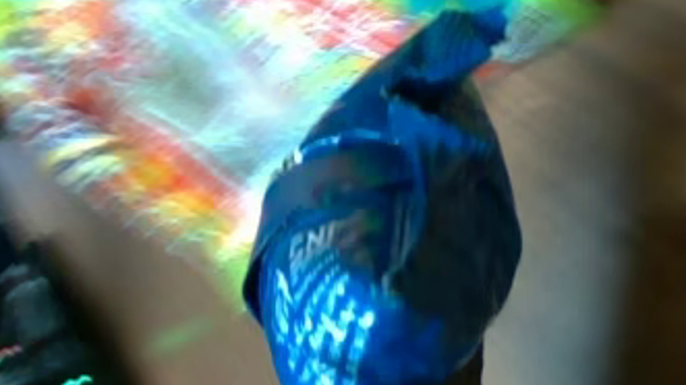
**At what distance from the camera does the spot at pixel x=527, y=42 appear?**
About 12.8 cm from the camera.

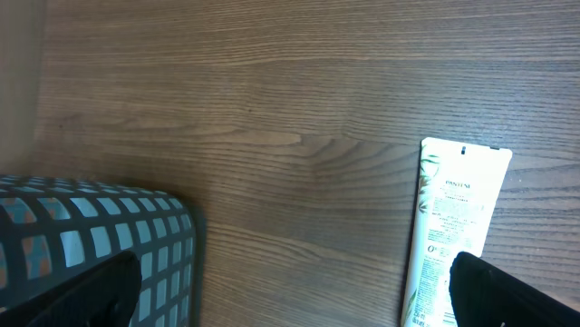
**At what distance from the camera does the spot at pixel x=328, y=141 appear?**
About 33.5 cm from the camera.

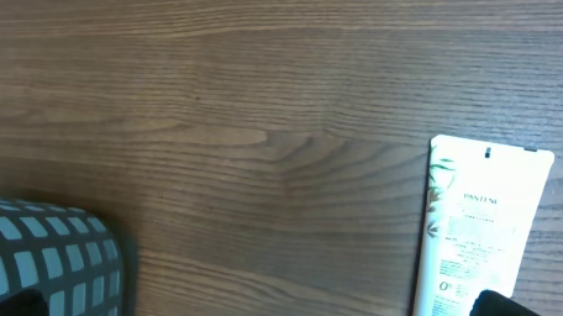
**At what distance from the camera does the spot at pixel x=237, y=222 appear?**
About 34.9 cm from the camera.

